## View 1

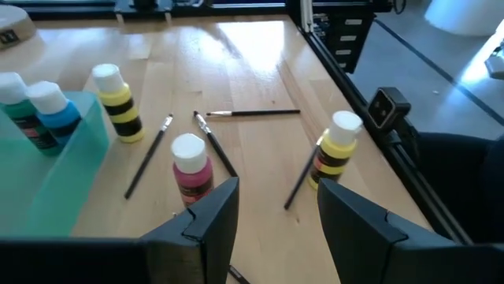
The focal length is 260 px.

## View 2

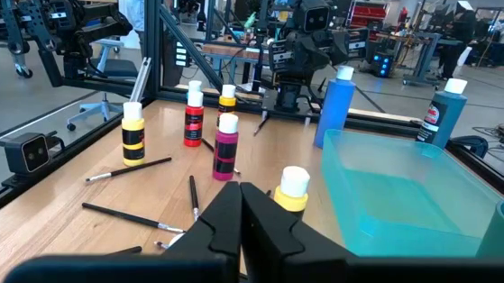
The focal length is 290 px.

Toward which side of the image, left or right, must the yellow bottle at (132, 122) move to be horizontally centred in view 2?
right
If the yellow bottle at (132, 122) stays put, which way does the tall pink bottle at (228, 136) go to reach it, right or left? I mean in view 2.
left
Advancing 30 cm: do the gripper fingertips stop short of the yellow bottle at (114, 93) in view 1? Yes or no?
no
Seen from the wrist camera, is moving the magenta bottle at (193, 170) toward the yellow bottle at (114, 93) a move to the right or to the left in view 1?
left
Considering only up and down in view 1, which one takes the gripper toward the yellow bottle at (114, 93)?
up
